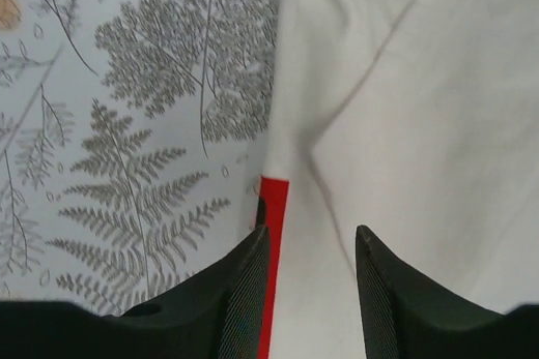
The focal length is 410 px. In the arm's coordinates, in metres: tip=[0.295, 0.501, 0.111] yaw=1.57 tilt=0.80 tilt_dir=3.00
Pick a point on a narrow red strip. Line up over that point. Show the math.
Narrow red strip: at (272, 188)
Where the gripper would land: (295, 208)
Gap right in the picture ≈ -0.012 m
Gap up in the picture ≈ 0.010 m
Picture right, in the arm's axes = (cos(yaw), sin(yaw)) = (cos(1.57), sin(1.57)) = (0.001, 1.000)
Picture up, in the arm's axes = (-sin(yaw), cos(yaw)) = (-1.000, 0.001)
Move = gap right · picture right + gap up · picture up = -0.012 · (0.001, 1.000) + 0.010 · (-1.000, 0.001) = (-0.010, -0.012) m
New position = tip + move = (0.295, 0.501) + (-0.010, -0.012) = (0.285, 0.489) m
Distance to move = √((-0.010)² + (-0.012)²) = 0.016 m
Lined up before moving (within 0.02 m)? 0.016 < 0.02, so yes
